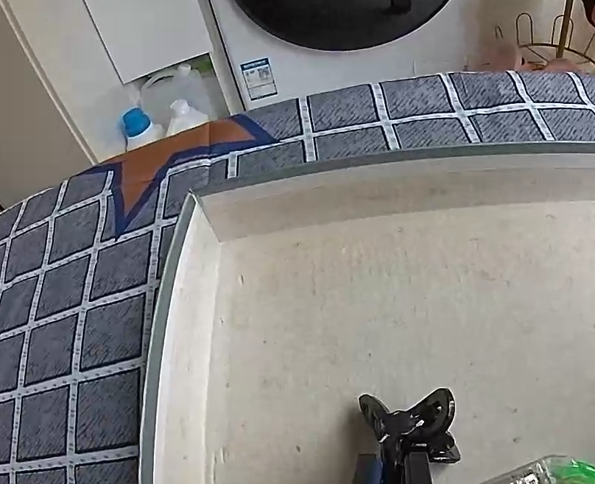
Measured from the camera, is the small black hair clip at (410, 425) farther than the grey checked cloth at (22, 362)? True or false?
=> false
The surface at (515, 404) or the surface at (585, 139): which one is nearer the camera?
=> the surface at (515, 404)
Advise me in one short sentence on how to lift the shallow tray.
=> Hold it by opposite sides and keep it level so nothing inside slides.
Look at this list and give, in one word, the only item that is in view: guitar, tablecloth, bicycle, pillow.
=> Tablecloth
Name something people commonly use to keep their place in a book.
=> A bookmark
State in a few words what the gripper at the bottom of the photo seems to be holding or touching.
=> A shiny black clip-like object
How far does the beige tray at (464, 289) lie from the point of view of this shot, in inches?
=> 7 inches
